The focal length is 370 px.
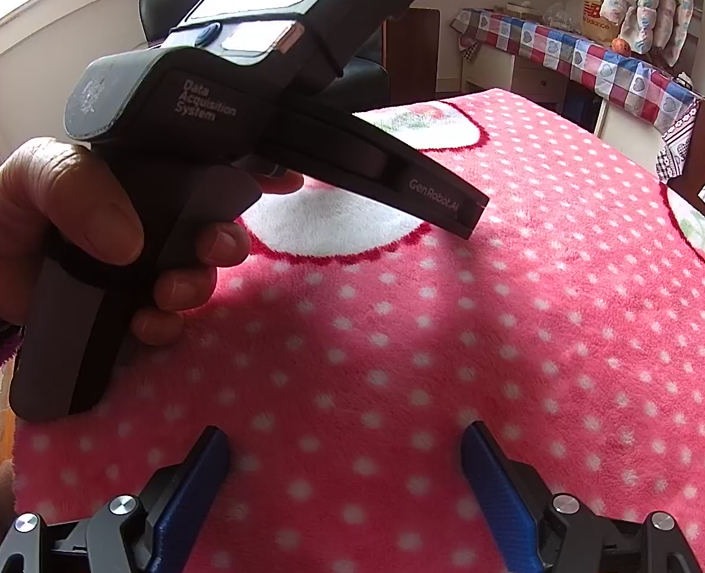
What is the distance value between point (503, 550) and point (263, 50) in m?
0.13

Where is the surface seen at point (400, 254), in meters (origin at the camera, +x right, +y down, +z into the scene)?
(0.022, -0.015, 0.173)

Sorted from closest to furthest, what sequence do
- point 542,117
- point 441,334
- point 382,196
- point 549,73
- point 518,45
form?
point 382,196, point 441,334, point 542,117, point 518,45, point 549,73

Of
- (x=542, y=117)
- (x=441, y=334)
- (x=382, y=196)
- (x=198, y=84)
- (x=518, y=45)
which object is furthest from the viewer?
(x=518, y=45)

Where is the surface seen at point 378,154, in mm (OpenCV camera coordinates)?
(8, -38, 104)

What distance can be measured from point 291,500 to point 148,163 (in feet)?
0.35

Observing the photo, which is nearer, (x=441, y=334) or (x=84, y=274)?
(x=84, y=274)

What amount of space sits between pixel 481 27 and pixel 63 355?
6.596 ft

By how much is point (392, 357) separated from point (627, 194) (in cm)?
22.8

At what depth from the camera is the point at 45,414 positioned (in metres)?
0.09

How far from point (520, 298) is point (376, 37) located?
1.03m

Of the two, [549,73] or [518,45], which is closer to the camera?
[518,45]

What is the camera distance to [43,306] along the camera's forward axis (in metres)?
0.09

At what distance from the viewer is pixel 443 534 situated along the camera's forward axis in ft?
0.29

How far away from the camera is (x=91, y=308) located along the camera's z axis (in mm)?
98

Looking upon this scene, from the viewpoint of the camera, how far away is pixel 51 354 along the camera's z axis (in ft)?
0.30

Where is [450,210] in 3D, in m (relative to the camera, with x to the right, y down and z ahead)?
(0.037, -0.030, 0.138)

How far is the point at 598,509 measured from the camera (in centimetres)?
8.9

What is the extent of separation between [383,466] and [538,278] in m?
0.11

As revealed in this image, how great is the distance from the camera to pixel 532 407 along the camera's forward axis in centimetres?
11.8

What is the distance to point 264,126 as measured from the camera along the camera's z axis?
8.4 cm

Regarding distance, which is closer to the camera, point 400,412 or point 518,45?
point 400,412

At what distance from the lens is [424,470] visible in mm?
105
